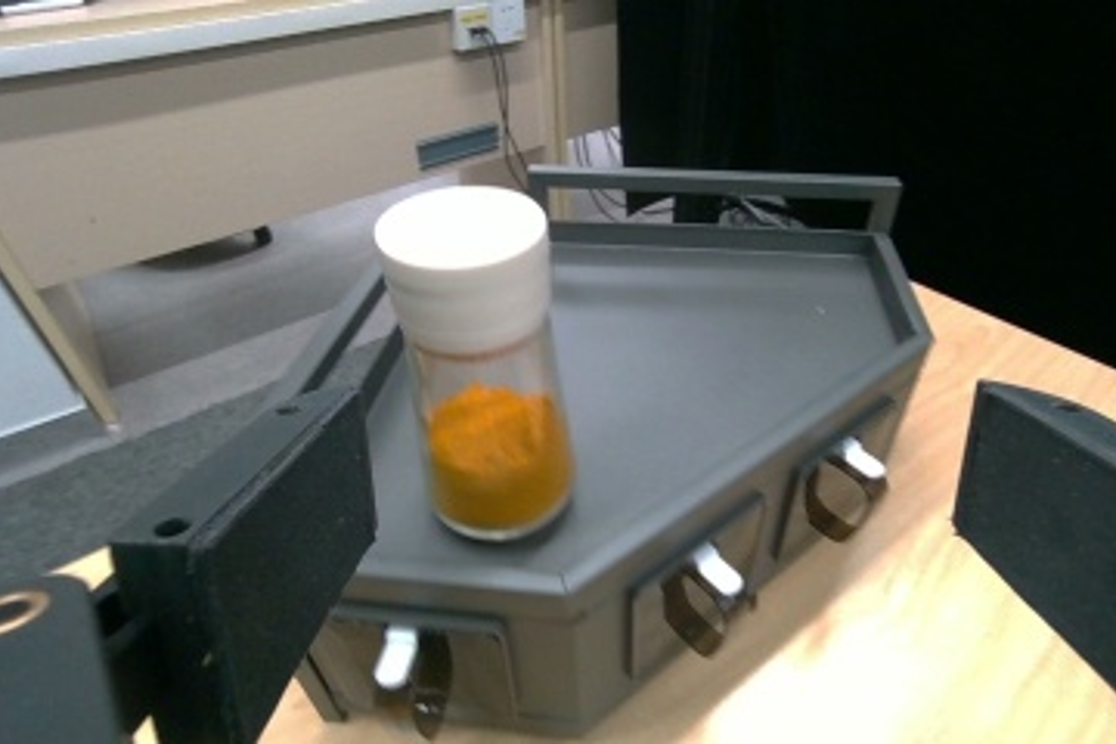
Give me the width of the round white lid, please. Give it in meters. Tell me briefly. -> That'd be about 0.051 m.
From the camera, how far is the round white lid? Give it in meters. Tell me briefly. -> Somewhere near 0.218 m.
